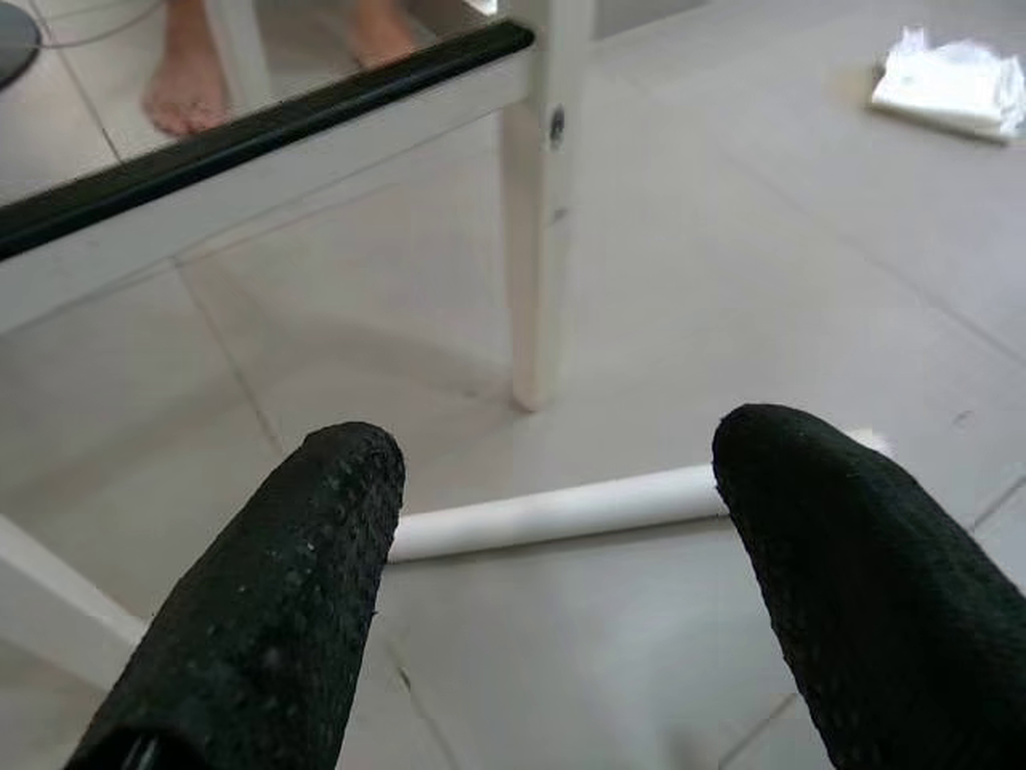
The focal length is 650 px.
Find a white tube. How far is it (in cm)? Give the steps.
Pixel: (670, 496)
Edge pixels: (551, 492), (558, 538)
Size in the image = √((558 - 551)² + (538 - 492)²) = 47 px
Real size ≈ 3.5 cm
Distance from the camera = focal length × real size / size in the image = 650 × 3.5 / 47 = 48.4 cm
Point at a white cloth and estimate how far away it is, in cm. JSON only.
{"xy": [959, 87], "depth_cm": 88.0}
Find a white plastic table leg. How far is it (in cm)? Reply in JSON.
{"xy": [241, 47], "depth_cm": 63.2}
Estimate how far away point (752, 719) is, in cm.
40.9
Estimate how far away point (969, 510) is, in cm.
49.9
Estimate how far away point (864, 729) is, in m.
0.065
